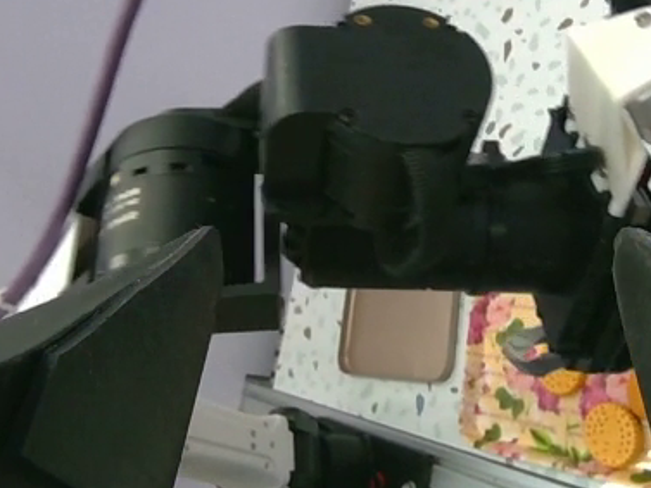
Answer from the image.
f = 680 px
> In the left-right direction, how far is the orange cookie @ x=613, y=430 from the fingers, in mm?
Best guess: 147 millimetres to the right.
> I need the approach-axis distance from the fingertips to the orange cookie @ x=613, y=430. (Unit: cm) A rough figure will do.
Looks like 9 centimetres.
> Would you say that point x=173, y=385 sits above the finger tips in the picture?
No.
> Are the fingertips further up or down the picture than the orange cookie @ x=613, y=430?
In the picture, the fingertips appear further up.
